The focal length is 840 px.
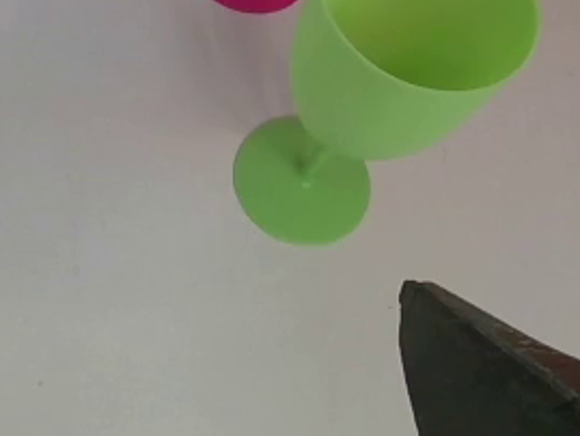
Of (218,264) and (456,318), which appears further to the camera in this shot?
(218,264)

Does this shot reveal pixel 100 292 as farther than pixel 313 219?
No

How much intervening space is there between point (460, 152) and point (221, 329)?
0.575 feet

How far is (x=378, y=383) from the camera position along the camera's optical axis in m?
0.43

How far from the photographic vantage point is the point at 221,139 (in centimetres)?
45.5

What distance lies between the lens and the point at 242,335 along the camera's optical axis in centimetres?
41.7

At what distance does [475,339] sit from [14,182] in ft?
1.11

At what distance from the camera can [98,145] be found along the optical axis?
43.4 cm

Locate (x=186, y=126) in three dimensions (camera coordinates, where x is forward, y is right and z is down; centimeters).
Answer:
(45.2, -5.7, -5.0)

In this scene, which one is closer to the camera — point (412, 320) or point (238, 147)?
point (412, 320)

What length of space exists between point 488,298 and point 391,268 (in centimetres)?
5.3

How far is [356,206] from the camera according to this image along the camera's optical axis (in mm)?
459

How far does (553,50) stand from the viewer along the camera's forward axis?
53.5 centimetres

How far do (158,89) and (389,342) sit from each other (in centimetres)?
18.1

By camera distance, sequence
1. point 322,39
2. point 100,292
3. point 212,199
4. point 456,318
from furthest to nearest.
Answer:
point 212,199 > point 100,292 > point 322,39 > point 456,318

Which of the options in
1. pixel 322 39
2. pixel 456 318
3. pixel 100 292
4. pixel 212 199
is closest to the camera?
pixel 456 318

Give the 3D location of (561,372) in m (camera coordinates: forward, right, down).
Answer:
(0.107, 0.032, 0.018)

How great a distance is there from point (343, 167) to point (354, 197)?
18mm

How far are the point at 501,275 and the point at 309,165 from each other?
0.12 meters

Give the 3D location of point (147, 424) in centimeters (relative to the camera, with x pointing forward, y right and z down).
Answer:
(38.9, -6.7, 9.6)

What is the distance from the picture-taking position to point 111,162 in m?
0.43

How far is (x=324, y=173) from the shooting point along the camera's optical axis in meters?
0.46

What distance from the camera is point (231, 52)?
477mm
